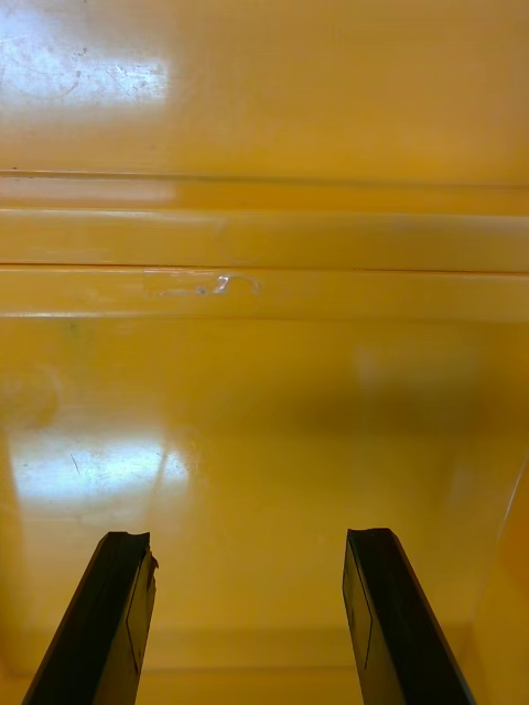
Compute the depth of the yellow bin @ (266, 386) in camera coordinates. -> Roughly 199 millimeters from the viewpoint.
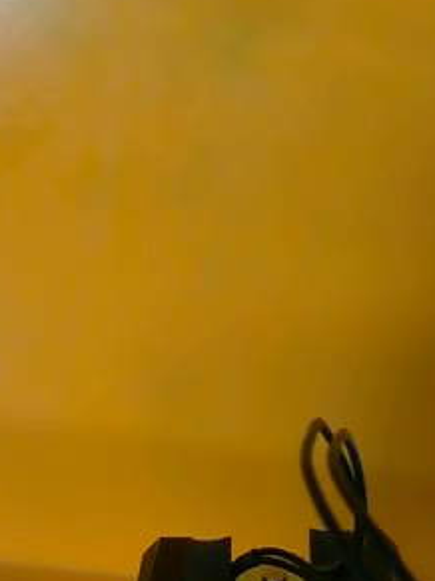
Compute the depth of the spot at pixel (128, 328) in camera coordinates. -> Roughly 255 millimeters from the viewpoint.
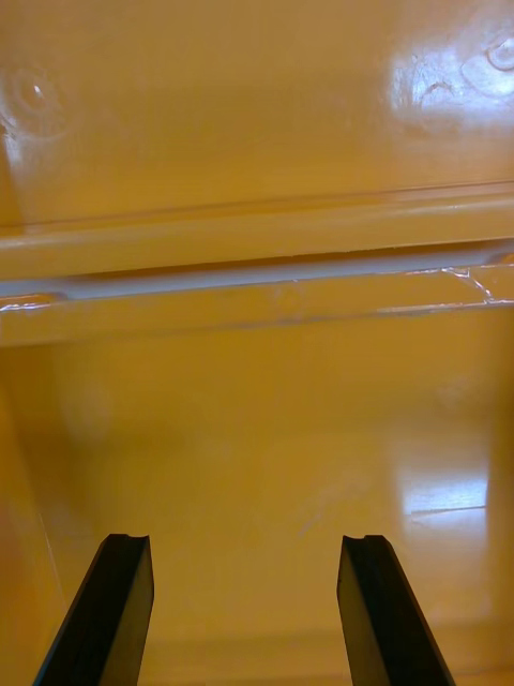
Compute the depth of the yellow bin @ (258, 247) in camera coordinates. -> Roughly 144 millimeters from the viewpoint.
